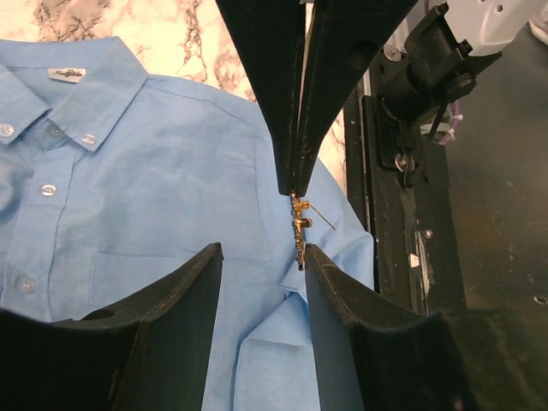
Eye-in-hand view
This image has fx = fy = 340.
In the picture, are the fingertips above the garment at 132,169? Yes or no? no
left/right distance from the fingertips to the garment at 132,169 13.1 centimetres left
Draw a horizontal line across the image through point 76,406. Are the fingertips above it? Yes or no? yes
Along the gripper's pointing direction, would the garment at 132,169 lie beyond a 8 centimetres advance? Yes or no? yes
